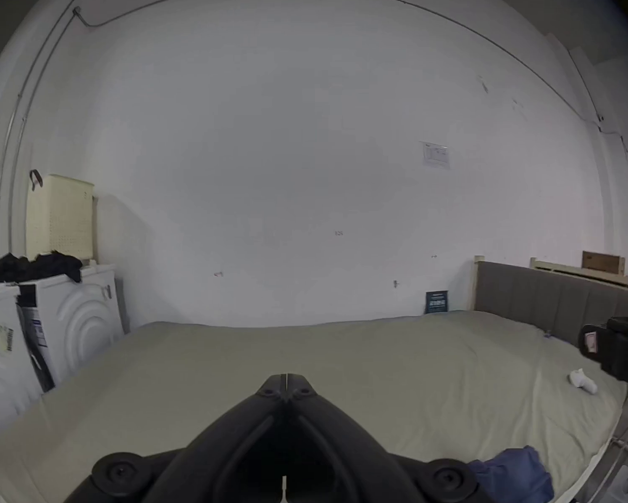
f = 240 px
the surface at <209, 133> camera depth (cm)	115.2
closer to viewer the surface at <479, 280> vs the surface at <494, 313>	surface at <494, 313>
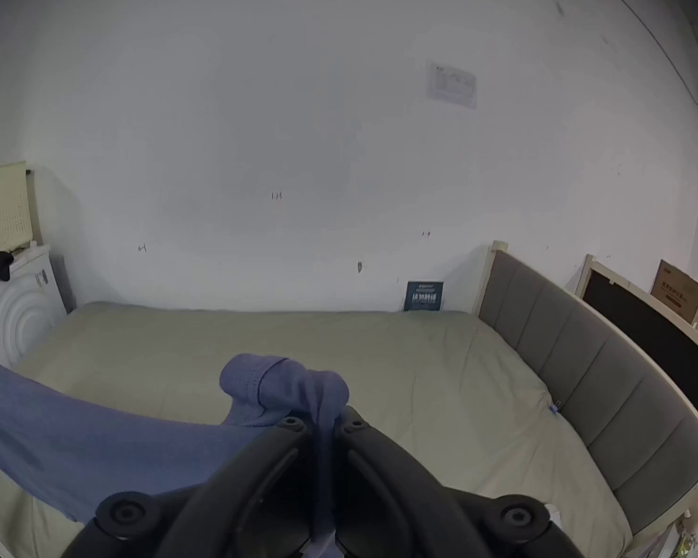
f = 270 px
the surface at <461, 256> camera depth (cm)	115.1
closer to viewer the surface at <548, 388> vs the surface at <338, 519>	surface at <338, 519>
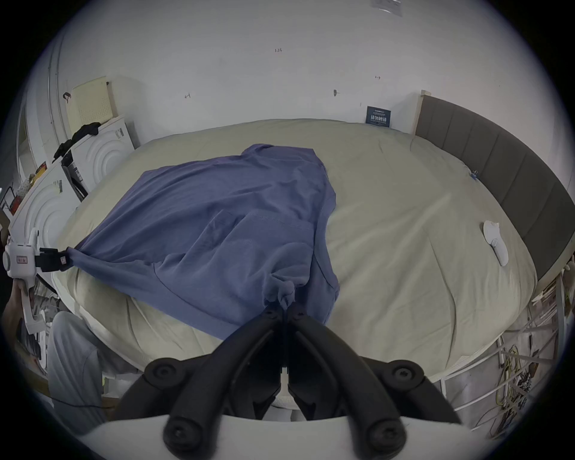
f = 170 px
the surface at <219, 112> camera depth (cm)	90.6
closer to viewer the surface at <217, 288> vs the surface at <333, 258>	surface at <217, 288>
